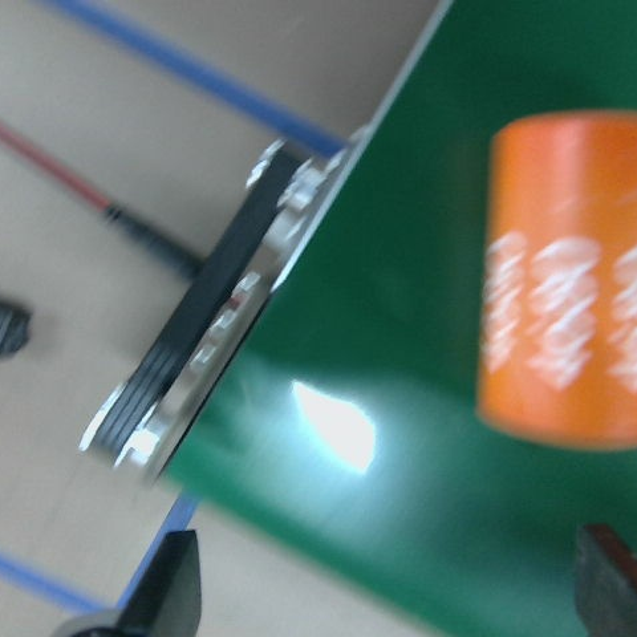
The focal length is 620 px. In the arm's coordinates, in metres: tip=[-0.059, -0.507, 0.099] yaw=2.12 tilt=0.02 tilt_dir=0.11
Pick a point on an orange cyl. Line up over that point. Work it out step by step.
Orange cyl: at (591, 185)
Spot straight below the gripper: (374, 485)
Gap right in the image ≈ 0.052 m
Gap up in the image ≈ 0.090 m
Image right, in the arm's axes = (cos(yaw), sin(yaw)) = (cos(2.12), sin(2.12)) = (-0.522, 0.853)
Image up, in the arm's axes = (-sin(yaw), cos(yaw)) = (-0.853, -0.522)
Move = gap right × image right + gap up × image up = 0.052 × (-0.522, 0.853) + 0.090 × (-0.853, -0.522) = (-0.104, -0.003) m
New position = tip + move = (-0.059, -0.507) + (-0.104, -0.003) = (-0.163, -0.510) m
Distance to move = √((-0.104)² + (-0.003)²) = 0.104 m
Already lined up (within 0.02 m)? 0.104 ≥ 0.02, so no
